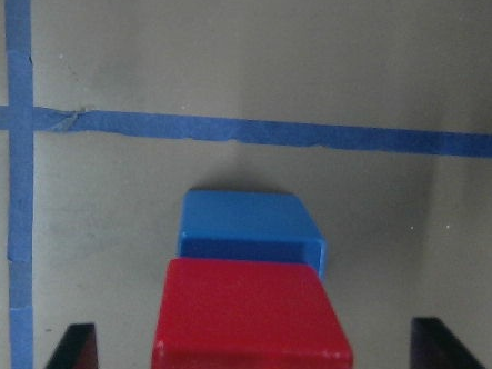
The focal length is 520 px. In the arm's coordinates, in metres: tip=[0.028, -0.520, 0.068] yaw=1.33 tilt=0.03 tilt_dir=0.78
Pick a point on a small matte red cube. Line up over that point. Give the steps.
Small matte red cube: pixel (250, 339)
Where the gripper would land: (250, 331)
Offset right in the image ≈ -0.002 m
Offset up in the image ≈ 0.012 m
Image right, in the arm's axes = (cos(yaw), sin(yaw)) = (cos(1.33), sin(1.33)) = (0.238, 0.971)
Image up, in the arm's axes = (-sin(yaw), cos(yaw)) = (-0.971, 0.238)
Move = offset right × image right + offset up × image up = -0.002 × (0.238, 0.971) + 0.012 × (-0.971, 0.238) = (-0.012, 0.001) m
New position = tip + move = (0.028, -0.520) + (-0.012, 0.001) = (0.016, -0.519) m
Distance to move = √((-0.012)² + 0.001²) = 0.012 m
Lined up already (within 0.02 m)? 0.012 < 0.02, so yes
